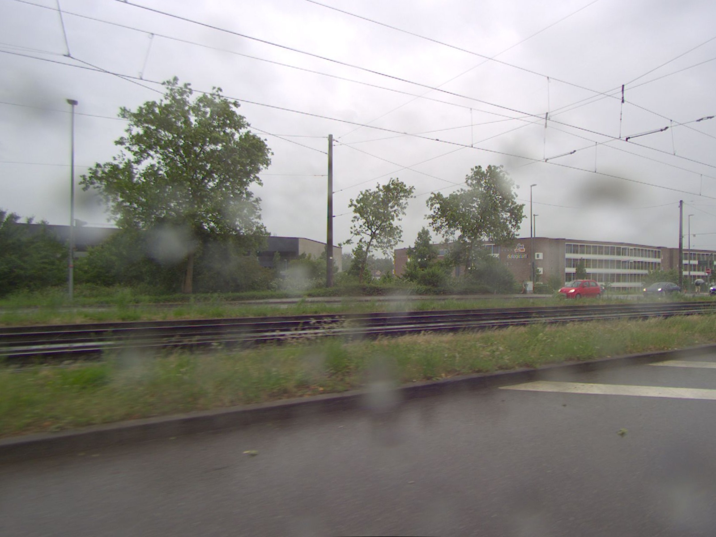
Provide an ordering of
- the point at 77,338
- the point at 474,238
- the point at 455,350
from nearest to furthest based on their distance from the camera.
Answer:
the point at 455,350 < the point at 77,338 < the point at 474,238

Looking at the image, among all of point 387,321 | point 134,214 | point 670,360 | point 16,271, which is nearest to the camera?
point 670,360

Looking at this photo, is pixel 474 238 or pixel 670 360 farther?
pixel 474 238

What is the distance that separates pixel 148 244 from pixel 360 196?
14.2m

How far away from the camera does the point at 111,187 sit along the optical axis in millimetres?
25642

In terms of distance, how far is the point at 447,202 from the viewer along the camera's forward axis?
40.5 metres

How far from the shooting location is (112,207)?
2875 centimetres

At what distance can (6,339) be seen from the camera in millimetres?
9858

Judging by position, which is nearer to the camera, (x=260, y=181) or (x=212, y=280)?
(x=260, y=181)

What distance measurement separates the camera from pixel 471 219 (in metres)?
36.3

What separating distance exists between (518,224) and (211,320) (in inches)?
1268

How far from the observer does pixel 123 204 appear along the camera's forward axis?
1040 inches

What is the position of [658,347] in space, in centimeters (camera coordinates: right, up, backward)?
(551, -140, -768)

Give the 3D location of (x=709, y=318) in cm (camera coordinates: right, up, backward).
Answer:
(944, -130, -1115)

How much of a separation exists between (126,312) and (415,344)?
28.0 feet

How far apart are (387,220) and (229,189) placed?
1176cm

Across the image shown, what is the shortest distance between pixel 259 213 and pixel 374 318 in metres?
17.7

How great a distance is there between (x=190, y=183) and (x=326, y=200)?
10.1m

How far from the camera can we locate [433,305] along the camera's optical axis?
1629 centimetres

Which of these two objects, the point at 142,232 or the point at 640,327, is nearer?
the point at 640,327

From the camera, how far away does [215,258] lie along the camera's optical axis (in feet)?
104

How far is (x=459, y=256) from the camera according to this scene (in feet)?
131

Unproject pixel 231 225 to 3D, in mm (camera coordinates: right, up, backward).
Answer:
(-7887, 2605, -28369)
